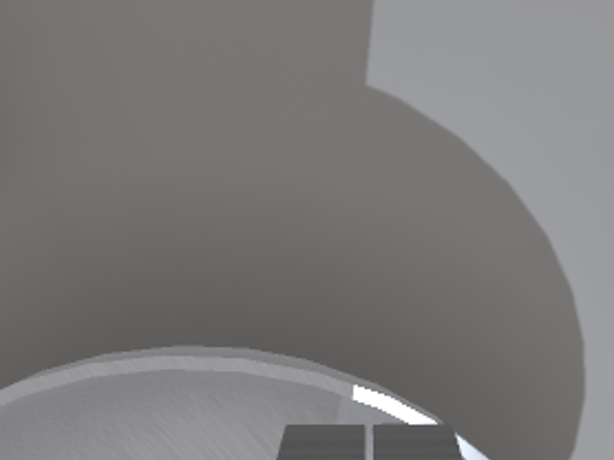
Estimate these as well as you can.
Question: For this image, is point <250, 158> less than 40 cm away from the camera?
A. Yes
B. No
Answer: A

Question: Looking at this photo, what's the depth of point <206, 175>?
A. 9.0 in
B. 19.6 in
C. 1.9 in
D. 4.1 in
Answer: A

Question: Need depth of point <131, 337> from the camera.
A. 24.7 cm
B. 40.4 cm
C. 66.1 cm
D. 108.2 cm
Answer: A

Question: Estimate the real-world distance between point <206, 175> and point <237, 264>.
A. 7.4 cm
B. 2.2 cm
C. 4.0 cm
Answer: B

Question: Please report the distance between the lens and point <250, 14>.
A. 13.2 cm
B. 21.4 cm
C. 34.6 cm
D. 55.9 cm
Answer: B

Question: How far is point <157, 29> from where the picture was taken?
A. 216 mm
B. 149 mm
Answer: A

